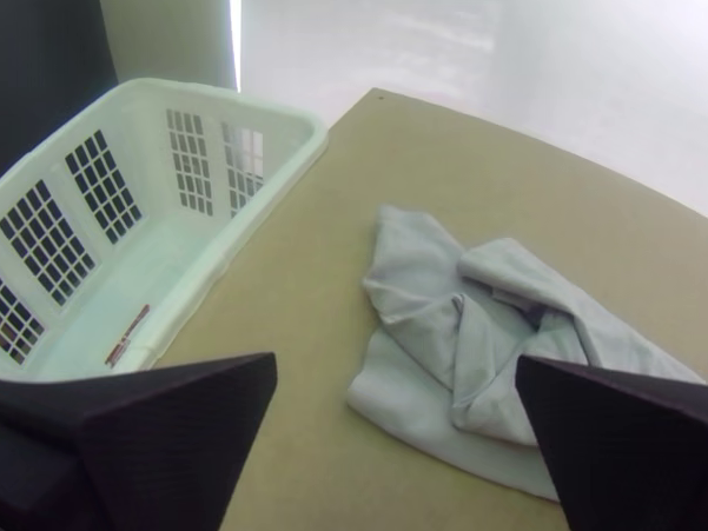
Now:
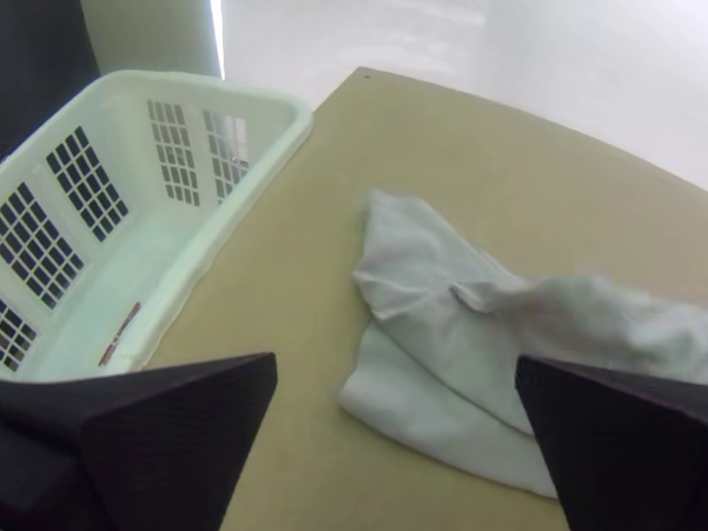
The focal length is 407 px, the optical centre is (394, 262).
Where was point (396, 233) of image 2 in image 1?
[404, 245]
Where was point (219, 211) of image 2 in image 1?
[236, 219]
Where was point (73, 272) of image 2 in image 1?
[84, 271]
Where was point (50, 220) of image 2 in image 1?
[65, 219]
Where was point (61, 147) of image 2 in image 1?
[80, 149]
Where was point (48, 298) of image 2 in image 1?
[58, 294]
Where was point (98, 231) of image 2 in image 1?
[111, 233]
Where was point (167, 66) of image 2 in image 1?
[185, 77]
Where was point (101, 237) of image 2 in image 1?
[114, 239]
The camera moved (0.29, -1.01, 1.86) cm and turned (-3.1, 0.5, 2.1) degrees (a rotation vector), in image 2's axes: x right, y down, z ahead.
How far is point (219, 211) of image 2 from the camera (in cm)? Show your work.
In image 1: (236, 219)
Lens distortion: too large to triangulate
Depth ~ 32.9 cm
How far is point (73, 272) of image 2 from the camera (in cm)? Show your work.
In image 1: (84, 271)
Lens distortion: too large to triangulate
Depth ~ 51.6 cm
